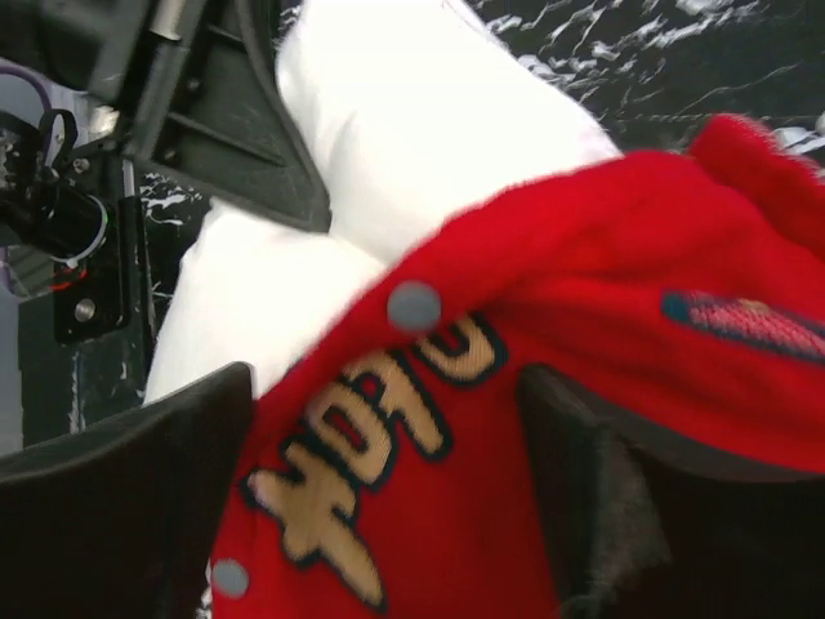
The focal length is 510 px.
To line the gripper up with the bare pillow seen at (426, 129), it needs to move 1.4 cm right.
Along the gripper's pointing direction, the bare pillow seen at (426, 129) lies ahead of the fingertips by 7.6 cm.
